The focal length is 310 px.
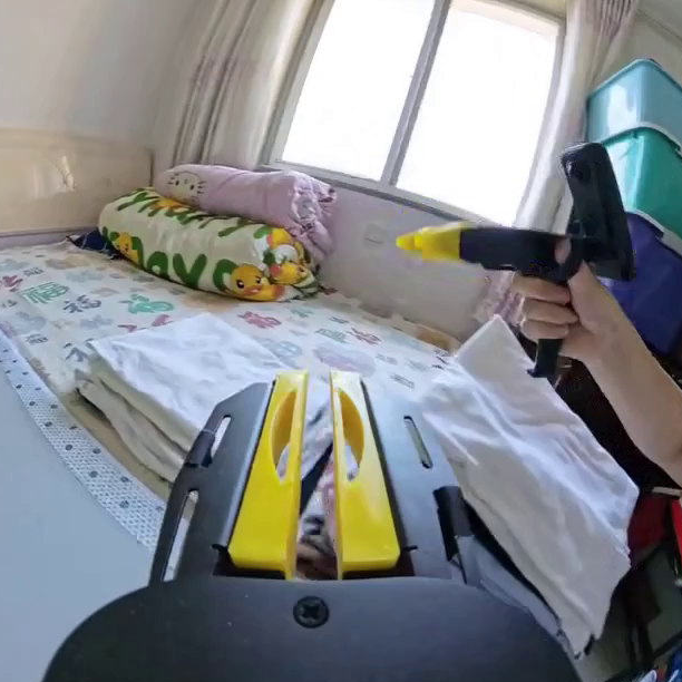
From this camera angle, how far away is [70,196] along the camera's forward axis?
1.157 metres

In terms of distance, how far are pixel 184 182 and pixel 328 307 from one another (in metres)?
0.794

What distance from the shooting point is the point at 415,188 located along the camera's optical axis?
56.67 inches

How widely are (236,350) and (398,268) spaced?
1023mm

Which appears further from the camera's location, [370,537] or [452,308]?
[452,308]

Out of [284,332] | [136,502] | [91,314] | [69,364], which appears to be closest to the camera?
[136,502]

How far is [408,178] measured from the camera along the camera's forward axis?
143.6 centimetres

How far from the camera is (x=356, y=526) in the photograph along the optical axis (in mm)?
64

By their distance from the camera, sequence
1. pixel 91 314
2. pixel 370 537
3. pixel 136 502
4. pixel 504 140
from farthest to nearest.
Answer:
pixel 504 140 → pixel 91 314 → pixel 136 502 → pixel 370 537

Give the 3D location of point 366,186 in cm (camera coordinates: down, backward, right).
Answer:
(-75.3, -143.5, 13.0)

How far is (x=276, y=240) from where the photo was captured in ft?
3.304

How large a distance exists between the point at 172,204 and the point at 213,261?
0.439 m

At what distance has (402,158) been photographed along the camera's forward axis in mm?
1404

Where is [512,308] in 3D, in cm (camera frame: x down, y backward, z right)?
(-13.0, -107.8, 63.9)

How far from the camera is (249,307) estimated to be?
94.2 centimetres

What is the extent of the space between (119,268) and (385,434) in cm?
123.4

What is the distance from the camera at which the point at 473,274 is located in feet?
4.140

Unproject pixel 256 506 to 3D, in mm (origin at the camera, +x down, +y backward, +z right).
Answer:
(40, -67, -20)

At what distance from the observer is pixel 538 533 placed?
0.193m

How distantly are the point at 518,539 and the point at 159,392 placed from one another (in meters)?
0.403

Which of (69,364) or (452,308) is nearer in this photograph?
(69,364)

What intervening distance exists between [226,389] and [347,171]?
1.505m

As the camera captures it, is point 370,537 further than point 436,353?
No
